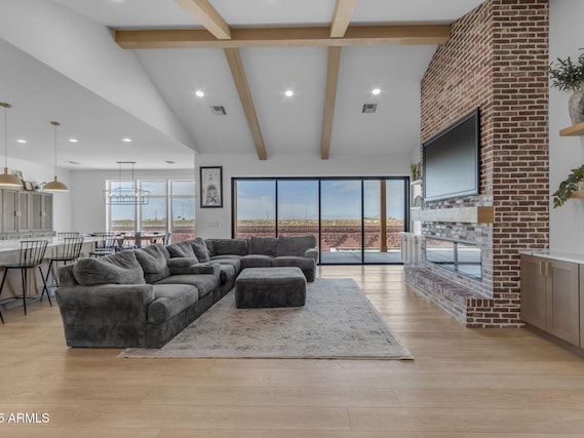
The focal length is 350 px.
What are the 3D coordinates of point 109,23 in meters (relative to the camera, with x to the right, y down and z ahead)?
(-2.38, -2.56, 4.64)

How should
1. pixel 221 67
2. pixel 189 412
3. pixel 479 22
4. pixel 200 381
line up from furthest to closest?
pixel 221 67 → pixel 479 22 → pixel 200 381 → pixel 189 412

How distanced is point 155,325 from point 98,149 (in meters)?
5.94

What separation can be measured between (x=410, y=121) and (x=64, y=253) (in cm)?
684

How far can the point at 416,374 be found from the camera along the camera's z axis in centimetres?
266

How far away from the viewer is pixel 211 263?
582 cm

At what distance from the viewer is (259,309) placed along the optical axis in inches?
177

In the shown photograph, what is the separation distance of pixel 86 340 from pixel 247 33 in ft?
13.8

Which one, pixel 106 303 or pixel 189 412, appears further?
pixel 106 303

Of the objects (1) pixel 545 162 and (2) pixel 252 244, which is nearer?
(1) pixel 545 162

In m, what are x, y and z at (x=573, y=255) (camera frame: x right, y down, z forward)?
(2.67, 0.35, 3.22)

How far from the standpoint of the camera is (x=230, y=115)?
7145 millimetres

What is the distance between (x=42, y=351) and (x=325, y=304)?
3.09 meters

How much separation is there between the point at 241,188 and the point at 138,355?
6142mm

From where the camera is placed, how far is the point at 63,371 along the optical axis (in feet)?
9.38

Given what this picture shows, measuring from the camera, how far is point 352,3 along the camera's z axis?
3791 millimetres

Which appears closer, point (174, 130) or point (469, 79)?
point (469, 79)

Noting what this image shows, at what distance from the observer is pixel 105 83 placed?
15.4 ft

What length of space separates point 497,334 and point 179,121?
21.9ft

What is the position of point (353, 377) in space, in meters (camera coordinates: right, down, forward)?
(0.47, 1.21, 2.63)

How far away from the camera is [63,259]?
5.46 m

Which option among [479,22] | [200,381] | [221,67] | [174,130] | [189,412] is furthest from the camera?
[174,130]

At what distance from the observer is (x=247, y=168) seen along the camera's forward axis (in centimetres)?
868
